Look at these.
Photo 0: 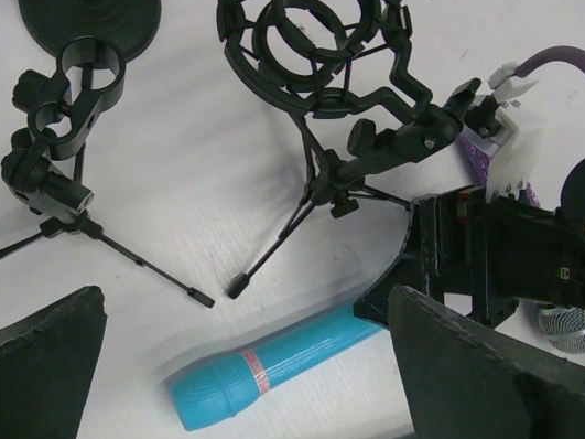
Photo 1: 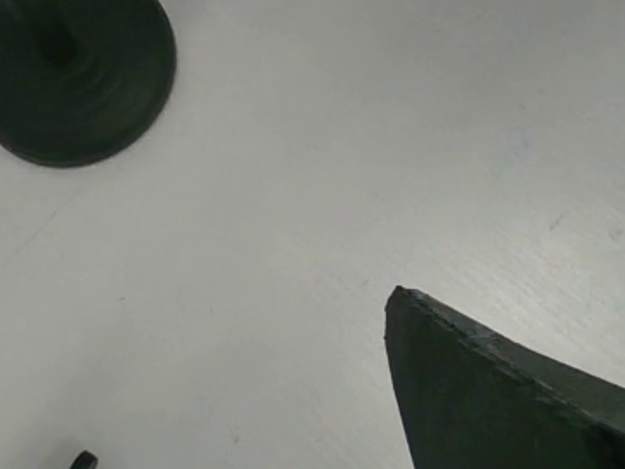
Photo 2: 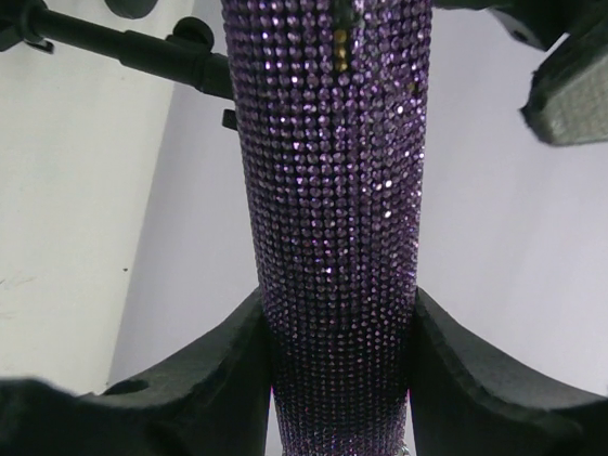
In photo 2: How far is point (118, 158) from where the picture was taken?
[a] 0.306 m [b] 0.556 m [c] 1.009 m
[b]
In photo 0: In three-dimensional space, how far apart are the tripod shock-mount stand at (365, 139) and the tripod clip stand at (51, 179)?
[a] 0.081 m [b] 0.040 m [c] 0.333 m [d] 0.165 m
[d]
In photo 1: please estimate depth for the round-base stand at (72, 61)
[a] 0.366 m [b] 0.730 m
[a]
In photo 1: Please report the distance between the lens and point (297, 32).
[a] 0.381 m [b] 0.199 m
[a]
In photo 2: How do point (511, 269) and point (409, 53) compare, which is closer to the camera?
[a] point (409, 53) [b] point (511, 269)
[a]
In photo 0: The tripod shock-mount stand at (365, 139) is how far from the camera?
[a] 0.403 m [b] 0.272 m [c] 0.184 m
[b]
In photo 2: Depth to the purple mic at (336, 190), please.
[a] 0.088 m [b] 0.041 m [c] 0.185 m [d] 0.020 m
[a]
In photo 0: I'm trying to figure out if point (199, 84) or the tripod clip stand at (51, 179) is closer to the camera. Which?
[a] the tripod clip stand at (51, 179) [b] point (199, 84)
[a]
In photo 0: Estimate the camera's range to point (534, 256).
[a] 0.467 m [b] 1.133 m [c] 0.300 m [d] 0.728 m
[c]
